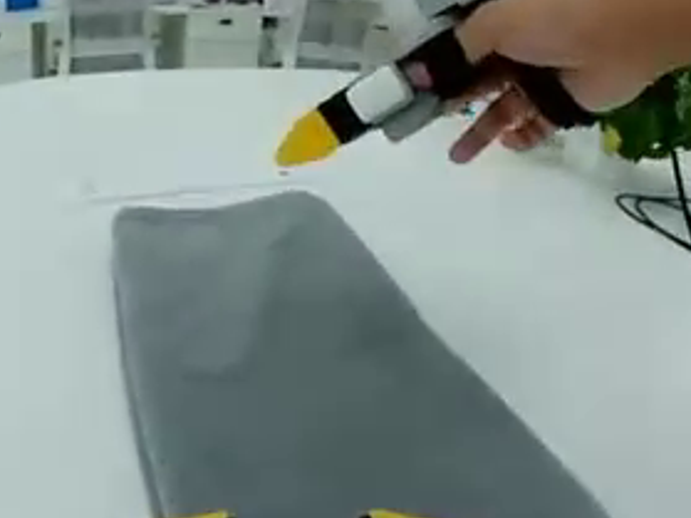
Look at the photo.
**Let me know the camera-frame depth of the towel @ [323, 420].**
~24.2 cm.

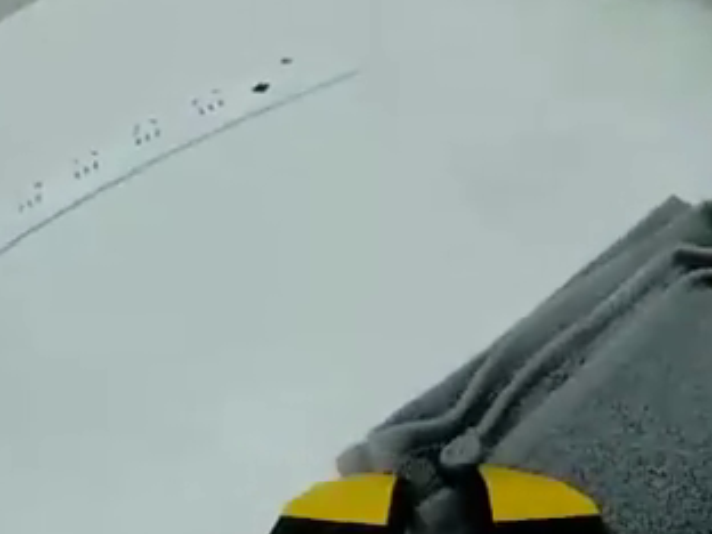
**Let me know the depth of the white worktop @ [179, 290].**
~19.3 cm.

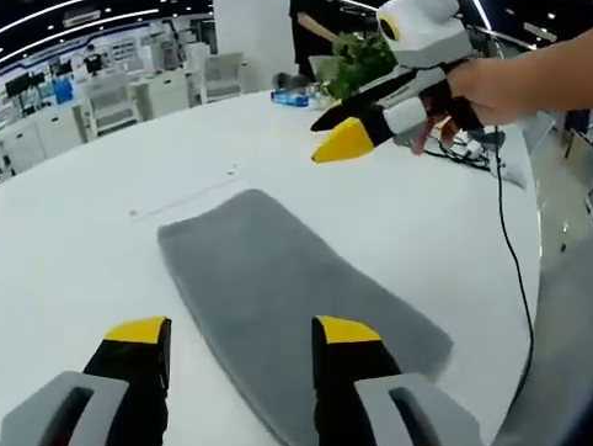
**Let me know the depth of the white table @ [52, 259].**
~27.8 cm.

